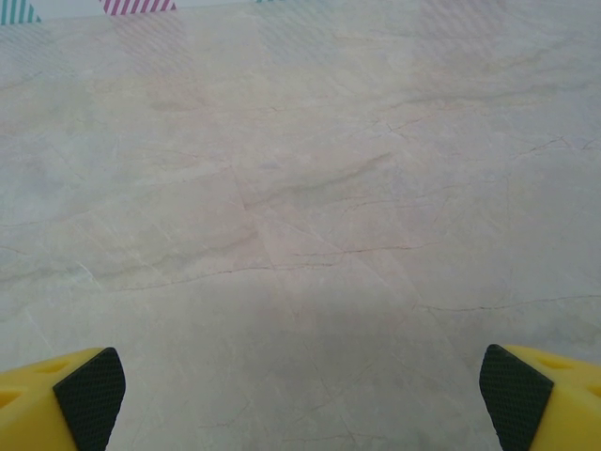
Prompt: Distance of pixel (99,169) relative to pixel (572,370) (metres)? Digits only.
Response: 0.275

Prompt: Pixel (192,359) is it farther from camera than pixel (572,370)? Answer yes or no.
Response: Yes.

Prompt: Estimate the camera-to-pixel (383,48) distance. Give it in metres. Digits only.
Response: 0.307

